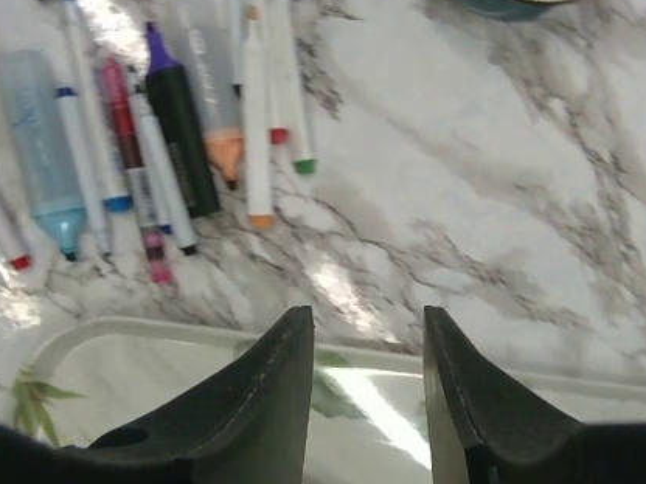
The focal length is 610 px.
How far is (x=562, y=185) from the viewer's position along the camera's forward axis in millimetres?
361

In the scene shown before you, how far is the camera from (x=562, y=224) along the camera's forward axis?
361 mm

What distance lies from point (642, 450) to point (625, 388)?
38.3 cm

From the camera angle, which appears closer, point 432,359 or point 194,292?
point 432,359

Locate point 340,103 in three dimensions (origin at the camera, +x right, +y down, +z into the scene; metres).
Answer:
(0.010, -0.077, 0.341)

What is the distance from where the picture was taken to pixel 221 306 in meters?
0.332

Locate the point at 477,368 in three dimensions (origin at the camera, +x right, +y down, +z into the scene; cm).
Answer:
(2.6, 2.1, 10.0)

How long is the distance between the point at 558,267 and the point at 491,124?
96 mm

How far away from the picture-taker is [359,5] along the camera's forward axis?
34.2 centimetres

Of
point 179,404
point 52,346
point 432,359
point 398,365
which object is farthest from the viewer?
point 398,365

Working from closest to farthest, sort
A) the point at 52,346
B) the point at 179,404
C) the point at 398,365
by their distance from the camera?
1. the point at 179,404
2. the point at 52,346
3. the point at 398,365

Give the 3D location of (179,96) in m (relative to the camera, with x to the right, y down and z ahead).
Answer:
(-0.069, -0.071, 0.306)

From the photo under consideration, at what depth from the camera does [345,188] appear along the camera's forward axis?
0.342m

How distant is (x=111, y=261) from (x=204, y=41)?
12.2cm

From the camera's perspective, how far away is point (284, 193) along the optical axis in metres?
0.337

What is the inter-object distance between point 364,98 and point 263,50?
6.1cm

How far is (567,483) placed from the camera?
3.9 centimetres

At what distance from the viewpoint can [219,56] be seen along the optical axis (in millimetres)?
319

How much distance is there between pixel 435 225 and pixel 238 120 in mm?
124

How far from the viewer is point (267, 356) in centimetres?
11.2

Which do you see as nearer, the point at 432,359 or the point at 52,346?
the point at 432,359

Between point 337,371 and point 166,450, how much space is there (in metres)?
0.271

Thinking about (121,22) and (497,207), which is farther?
(497,207)
